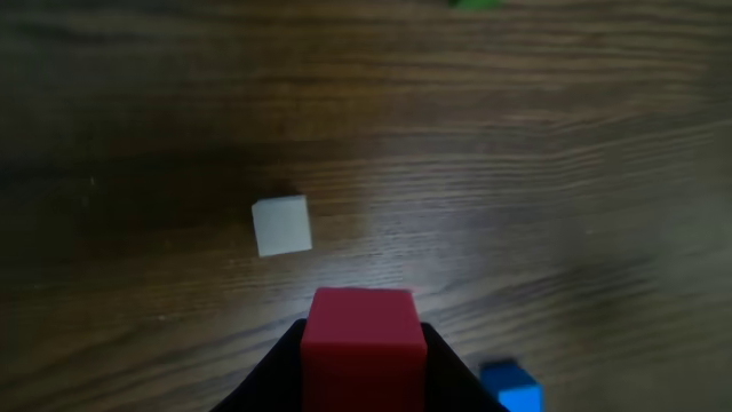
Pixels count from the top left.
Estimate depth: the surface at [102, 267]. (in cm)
19.6 centimeters
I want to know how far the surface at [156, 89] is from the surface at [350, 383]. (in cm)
18.5 centimeters
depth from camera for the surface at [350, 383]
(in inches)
2.9 inches
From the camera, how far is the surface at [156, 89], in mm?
193 millimeters
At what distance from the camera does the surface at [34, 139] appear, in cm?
18.7 centimeters
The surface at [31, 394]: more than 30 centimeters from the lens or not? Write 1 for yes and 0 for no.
0
